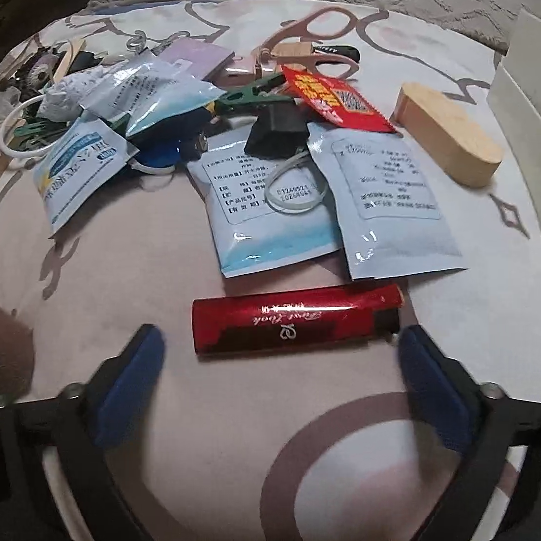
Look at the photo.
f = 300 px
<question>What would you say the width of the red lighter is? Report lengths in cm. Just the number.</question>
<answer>2</answer>
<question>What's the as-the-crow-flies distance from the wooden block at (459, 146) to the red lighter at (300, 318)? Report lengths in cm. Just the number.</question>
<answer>14</answer>
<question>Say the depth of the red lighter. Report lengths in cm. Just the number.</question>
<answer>10</answer>
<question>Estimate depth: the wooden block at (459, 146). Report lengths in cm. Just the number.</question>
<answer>15</answer>
